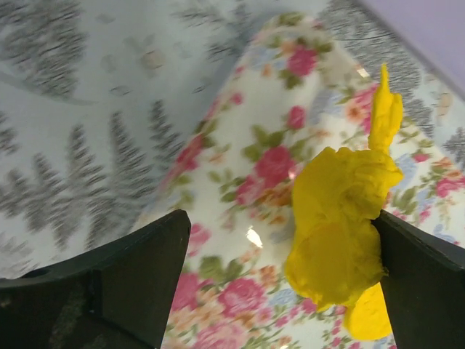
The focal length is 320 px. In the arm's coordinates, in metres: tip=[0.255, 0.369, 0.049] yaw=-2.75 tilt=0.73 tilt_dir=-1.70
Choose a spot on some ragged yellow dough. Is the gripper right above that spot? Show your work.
Ragged yellow dough: pixel (333, 269)
Going straight down, the gripper lands at: (251, 193)
Gap right in the image ≈ 0.010 m
Gap up in the image ≈ -0.014 m
Image right, in the arm's axes = (cos(yaw), sin(yaw)) = (cos(-2.75), sin(-2.75)) = (-0.924, -0.382)
Image up, in the arm's axes = (-sin(yaw), cos(yaw)) = (0.382, -0.924)
Move = gap right · image right + gap up · image up = 0.010 · (-0.924, -0.382) + (-0.014) · (0.382, -0.924) = (-0.015, 0.009) m
New position = tip + move = (0.255, 0.369) + (-0.015, 0.009) = (0.240, 0.378) m
Length of the move = √((-0.015)² + 0.009²) = 0.017 m
Lined up (within 0.02 m)? 0.017 < 0.02, so yes
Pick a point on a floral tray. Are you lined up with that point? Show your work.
Floral tray: pixel (290, 109)
Going straight down, the gripper lands at: (251, 193)
Gap right in the image ≈ 0.025 m
Gap up in the image ≈ 0.047 m
Image right, in the arm's axes = (cos(yaw), sin(yaw)) = (cos(-2.75), sin(-2.75)) = (-0.924, -0.382)
Image up, in the arm's axes = (-sin(yaw), cos(yaw)) = (0.382, -0.924)
Move = gap right · image right + gap up · image up = 0.025 · (-0.924, -0.382) + 0.047 · (0.382, -0.924) = (-0.005, -0.053) m
New position = tip + move = (0.255, 0.369) + (-0.005, -0.053) = (0.250, 0.316) m
Length of the move = √((-0.005)² + (-0.053)²) = 0.053 m
Lined up (within 0.02 m)? 0.053 ≥ 0.02, so no
